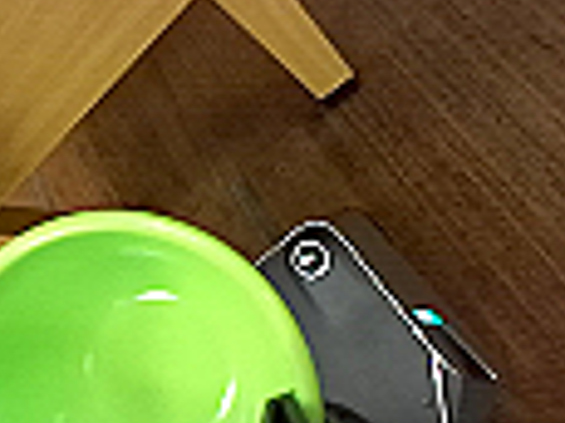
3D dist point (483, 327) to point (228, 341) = 77.9cm
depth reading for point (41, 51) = 29.2cm
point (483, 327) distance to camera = 82.2cm
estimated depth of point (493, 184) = 82.3cm
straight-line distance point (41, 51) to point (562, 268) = 81.2cm
